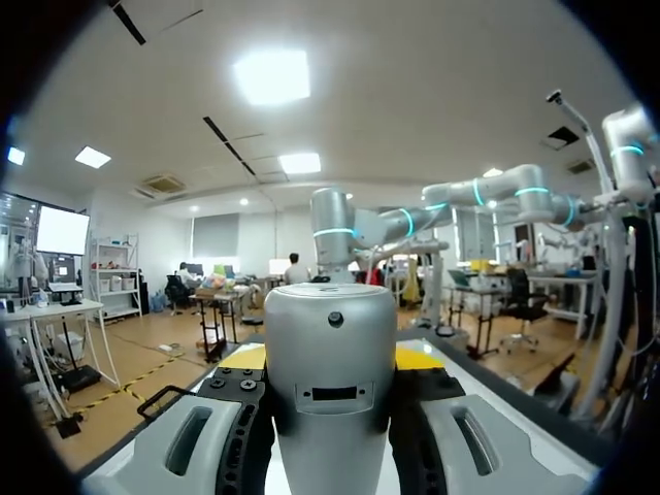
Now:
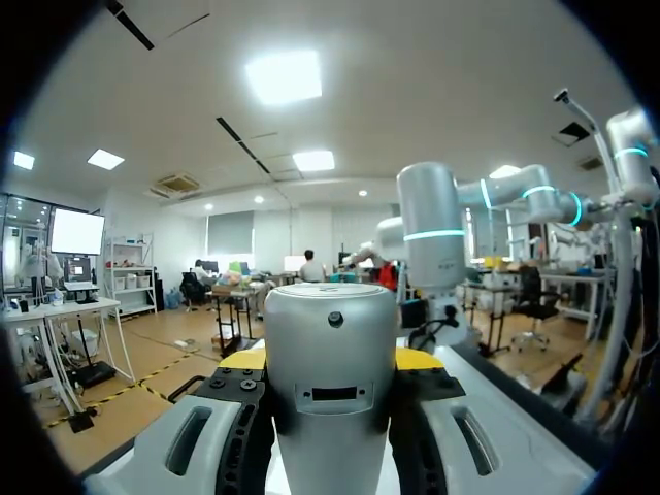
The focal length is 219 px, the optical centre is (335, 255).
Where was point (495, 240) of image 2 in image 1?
[481, 243]
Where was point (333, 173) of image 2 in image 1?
[319, 176]
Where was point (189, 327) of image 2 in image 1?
[173, 331]
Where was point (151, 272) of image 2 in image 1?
[135, 274]
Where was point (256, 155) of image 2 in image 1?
[242, 156]
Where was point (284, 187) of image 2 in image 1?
[269, 189]
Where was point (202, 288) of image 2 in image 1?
[187, 291]
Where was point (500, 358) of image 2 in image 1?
[489, 360]
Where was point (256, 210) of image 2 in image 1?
[241, 213]
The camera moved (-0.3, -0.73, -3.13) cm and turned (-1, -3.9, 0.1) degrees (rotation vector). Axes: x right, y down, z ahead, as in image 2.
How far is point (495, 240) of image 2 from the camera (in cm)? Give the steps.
In image 1: (481, 243)
Lens distortion: too large to triangulate
Estimated depth ≈ 395.9 cm
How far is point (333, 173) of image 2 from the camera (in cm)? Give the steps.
In image 1: (319, 176)
Lens distortion: small
With the camera's turn undone = (319, 176) rotated by (1, 3.9, -0.1) degrees = (334, 172)
Disparity in x = 334 − 333 = 1 px, too small to triangulate
Estimated depth ≈ 380.0 cm
